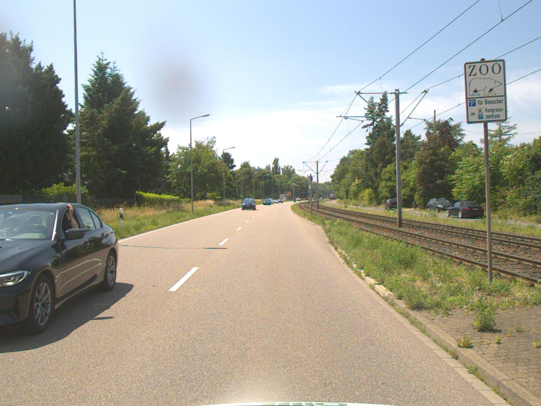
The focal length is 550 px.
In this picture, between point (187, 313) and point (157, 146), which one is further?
point (157, 146)

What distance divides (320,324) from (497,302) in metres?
2.40

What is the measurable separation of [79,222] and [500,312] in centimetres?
639

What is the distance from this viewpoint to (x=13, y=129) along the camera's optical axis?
27955 millimetres

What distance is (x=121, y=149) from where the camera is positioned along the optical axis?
6049 centimetres

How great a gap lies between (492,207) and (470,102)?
126ft

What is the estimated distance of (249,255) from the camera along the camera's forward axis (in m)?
15.0

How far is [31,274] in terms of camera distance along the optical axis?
6690 mm

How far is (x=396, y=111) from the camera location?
99.4 feet

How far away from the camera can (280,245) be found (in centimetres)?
1877

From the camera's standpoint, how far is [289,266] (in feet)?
41.4

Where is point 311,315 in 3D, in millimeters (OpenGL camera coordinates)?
(571, -1478, -7546)

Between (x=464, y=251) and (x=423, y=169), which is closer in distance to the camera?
(x=464, y=251)

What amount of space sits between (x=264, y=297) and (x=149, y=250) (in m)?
8.53

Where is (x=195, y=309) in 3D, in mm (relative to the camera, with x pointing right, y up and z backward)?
(-1063, -1434, -7725)

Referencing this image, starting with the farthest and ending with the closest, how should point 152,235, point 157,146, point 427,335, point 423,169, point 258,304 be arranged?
point 423,169
point 157,146
point 152,235
point 258,304
point 427,335

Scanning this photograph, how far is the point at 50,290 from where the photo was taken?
6759 mm

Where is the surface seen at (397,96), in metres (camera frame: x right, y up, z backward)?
(7.10, 5.63, -30.36)

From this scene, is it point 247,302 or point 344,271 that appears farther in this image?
point 344,271

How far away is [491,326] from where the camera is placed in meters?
6.00

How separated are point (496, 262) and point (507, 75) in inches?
287

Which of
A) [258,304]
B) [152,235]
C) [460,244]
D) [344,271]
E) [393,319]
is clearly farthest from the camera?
[152,235]

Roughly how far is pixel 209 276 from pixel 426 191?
190 ft
